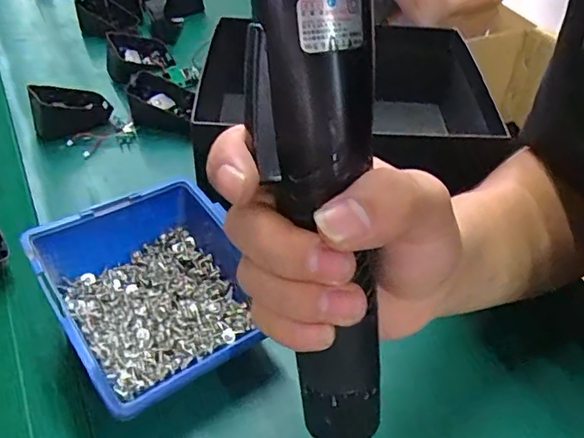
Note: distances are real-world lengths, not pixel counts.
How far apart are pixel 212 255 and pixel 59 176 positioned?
190mm

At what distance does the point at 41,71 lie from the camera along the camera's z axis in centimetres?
57.9

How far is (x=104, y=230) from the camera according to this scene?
1.127ft

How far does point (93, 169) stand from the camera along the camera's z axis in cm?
47.1

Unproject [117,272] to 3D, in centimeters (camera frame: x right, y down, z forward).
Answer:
(-11.5, 3.5, 35.6)

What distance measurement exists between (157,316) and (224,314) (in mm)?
42

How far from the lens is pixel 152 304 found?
0.340 meters

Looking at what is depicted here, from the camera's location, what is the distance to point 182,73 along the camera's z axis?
566 mm

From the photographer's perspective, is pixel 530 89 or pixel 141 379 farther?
pixel 530 89

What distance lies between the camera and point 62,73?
1.944 ft

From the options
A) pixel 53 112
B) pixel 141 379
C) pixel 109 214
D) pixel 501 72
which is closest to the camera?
pixel 141 379

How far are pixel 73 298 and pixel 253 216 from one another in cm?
20.4

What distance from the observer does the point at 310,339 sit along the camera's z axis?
0.633 ft

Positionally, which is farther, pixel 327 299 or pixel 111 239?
pixel 111 239

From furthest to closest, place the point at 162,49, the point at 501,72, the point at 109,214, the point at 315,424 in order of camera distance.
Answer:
1. the point at 501,72
2. the point at 162,49
3. the point at 109,214
4. the point at 315,424

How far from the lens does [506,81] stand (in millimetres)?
1100

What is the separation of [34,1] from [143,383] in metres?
0.608

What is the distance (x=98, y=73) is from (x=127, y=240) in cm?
30.4

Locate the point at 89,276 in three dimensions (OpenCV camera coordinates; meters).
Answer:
(-0.130, 0.037, 0.349)

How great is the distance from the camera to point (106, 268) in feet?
1.166

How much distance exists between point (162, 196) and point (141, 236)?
0.102 ft

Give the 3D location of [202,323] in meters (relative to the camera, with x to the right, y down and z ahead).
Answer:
(-0.053, 0.062, 0.324)

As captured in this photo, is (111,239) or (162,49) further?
(162,49)
